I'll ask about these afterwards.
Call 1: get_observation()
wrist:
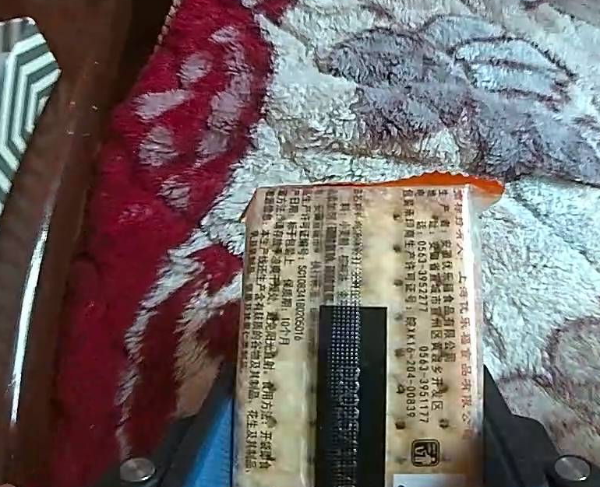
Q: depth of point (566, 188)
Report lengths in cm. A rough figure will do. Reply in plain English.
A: 19 cm from the camera.
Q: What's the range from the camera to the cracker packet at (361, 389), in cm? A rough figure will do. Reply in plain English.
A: It's 10 cm away.
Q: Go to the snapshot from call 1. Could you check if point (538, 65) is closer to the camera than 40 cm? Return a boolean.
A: True
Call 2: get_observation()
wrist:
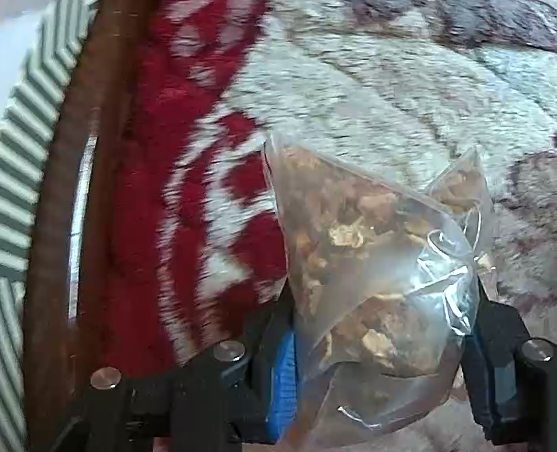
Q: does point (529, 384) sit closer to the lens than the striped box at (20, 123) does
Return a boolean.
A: True
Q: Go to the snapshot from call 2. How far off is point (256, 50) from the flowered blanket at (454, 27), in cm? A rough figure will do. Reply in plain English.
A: roughly 10 cm
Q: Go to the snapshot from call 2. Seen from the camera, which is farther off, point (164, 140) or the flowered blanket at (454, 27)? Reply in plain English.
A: Looks like point (164, 140).
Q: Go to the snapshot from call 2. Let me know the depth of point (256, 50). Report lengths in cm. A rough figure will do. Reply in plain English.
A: Roughly 20 cm.
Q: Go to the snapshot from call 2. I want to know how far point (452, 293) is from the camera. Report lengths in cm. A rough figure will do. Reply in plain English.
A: Estimated at 9 cm.
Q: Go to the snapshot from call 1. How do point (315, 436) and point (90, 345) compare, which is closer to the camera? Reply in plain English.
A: It's point (315, 436).
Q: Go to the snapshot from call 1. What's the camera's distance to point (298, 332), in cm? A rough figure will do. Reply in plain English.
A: Maybe 10 cm.
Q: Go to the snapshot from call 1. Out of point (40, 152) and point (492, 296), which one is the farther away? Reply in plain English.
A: Point (40, 152) is further.
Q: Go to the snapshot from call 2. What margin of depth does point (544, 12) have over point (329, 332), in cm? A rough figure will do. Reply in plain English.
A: Something like 8 cm.
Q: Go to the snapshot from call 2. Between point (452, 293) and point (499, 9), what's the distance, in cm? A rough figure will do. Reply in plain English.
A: It's about 17 cm.
